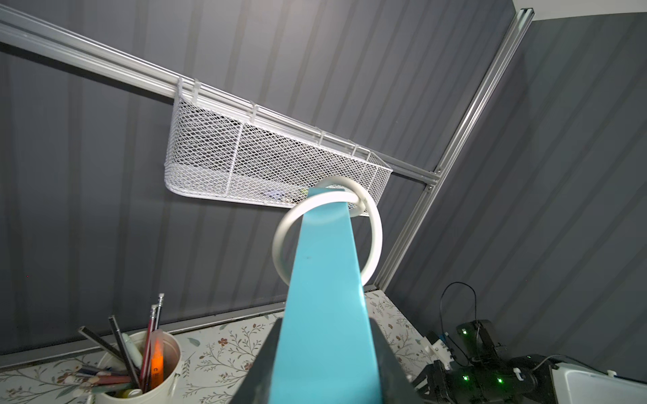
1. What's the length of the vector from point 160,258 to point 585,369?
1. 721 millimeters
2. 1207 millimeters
1.
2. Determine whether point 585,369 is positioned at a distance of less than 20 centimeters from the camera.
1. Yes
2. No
2.
